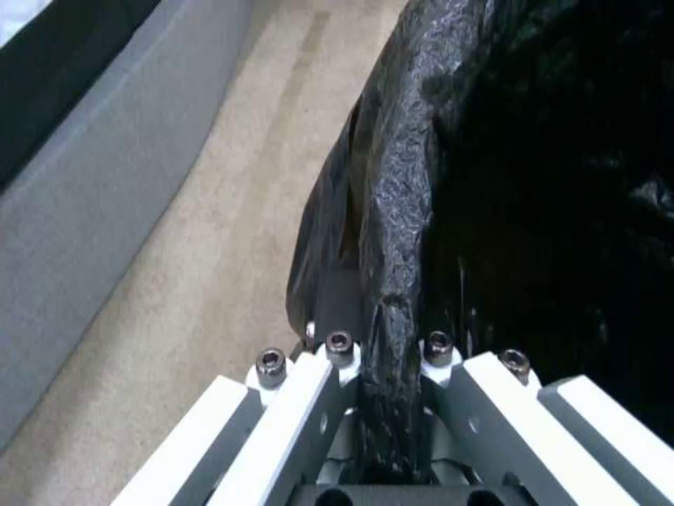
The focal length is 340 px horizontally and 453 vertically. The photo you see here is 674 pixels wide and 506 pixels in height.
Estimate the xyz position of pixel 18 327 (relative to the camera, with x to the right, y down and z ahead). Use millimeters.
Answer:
(-379, 62, 403)

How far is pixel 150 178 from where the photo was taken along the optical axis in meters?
0.55

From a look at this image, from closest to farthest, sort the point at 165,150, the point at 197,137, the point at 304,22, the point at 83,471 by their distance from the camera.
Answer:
the point at 83,471, the point at 165,150, the point at 197,137, the point at 304,22

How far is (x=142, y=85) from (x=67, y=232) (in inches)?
7.70

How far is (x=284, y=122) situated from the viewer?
69.9cm

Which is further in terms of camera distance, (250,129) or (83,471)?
(250,129)

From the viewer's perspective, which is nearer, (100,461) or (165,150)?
(100,461)

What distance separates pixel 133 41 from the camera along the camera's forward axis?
20.42 inches

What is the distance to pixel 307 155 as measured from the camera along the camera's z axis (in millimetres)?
645

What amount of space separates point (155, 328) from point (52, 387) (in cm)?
13.8

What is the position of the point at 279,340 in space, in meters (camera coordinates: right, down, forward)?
(-0.081, 0.084, 0.464)

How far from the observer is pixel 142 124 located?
1.719ft

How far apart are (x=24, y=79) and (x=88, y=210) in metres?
0.14

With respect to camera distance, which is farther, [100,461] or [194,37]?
[194,37]

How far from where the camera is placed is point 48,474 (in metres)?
0.41

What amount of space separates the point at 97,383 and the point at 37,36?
1.037 feet

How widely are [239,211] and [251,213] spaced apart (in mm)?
22

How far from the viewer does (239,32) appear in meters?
0.82

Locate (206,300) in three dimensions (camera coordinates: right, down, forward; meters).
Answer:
(-0.196, 0.047, 0.504)

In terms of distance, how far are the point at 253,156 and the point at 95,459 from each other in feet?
1.40

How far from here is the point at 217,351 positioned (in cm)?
46.2

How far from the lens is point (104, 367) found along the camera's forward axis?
465 mm

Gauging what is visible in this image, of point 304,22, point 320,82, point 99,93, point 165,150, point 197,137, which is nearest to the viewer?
point 99,93
